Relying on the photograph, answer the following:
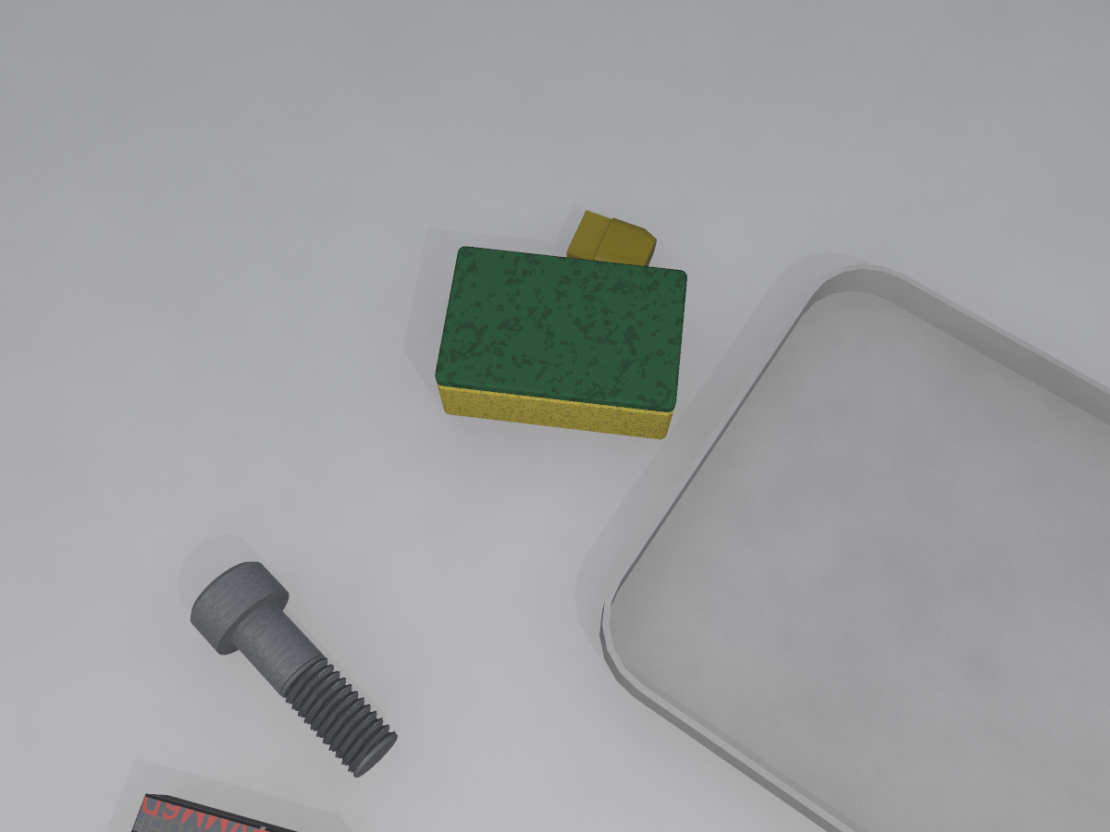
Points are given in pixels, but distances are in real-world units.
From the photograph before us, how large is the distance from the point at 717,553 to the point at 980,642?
0.099m

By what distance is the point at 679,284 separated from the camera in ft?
1.266

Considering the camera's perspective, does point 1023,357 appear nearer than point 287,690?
No

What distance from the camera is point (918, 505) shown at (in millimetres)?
387

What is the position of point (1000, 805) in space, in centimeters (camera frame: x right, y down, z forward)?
(15.3, 13.4, 34.8)

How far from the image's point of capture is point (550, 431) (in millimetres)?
402

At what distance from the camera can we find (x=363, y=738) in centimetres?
33.6

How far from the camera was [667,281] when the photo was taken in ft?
1.267

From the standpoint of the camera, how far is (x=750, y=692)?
0.361 m

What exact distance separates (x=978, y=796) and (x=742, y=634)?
3.75 inches

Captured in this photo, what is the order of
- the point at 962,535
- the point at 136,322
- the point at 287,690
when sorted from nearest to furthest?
the point at 287,690
the point at 962,535
the point at 136,322

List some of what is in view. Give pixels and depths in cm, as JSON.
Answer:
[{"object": "plug", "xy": [611, 241], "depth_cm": 41.6}, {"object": "sponge", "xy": [562, 342], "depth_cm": 37.7}]

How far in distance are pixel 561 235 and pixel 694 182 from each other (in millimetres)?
64

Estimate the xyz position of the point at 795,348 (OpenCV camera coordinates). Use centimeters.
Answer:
(9.8, -2.7, 41.2)

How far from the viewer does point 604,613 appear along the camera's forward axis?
1.161ft

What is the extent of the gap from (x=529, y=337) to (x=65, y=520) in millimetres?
191

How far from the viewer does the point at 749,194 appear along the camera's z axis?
44.3cm

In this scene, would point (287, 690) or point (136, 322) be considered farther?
point (136, 322)
